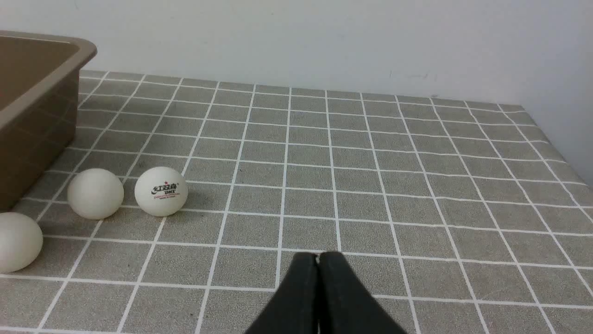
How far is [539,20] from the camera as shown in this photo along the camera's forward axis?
20.37 inches

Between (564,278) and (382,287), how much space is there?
149 mm

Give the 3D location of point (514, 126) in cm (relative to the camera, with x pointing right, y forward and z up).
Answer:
(26.3, 53.1, 6.0)

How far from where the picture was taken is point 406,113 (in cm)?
53.5

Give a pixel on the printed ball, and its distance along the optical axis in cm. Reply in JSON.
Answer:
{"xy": [160, 191], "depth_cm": 33.0}

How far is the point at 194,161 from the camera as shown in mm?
416

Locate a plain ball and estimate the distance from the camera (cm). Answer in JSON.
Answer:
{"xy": [95, 193], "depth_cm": 32.0}

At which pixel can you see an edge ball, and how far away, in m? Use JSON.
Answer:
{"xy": [16, 248], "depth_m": 0.275}

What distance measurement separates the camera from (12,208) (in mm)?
339

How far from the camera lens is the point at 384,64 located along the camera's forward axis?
553 mm

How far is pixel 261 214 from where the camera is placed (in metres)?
0.362

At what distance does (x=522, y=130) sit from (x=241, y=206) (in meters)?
0.372

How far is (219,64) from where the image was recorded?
0.555m

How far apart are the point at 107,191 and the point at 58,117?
0.101m

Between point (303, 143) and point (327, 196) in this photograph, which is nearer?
point (327, 196)

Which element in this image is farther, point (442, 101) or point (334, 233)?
point (442, 101)

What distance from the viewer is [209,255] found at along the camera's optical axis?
1.050ft

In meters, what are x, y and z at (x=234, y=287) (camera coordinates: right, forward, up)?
(-0.050, 0.299, -0.080)

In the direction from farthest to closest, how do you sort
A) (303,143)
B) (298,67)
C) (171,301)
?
1. (298,67)
2. (303,143)
3. (171,301)

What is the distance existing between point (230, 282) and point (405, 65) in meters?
0.382
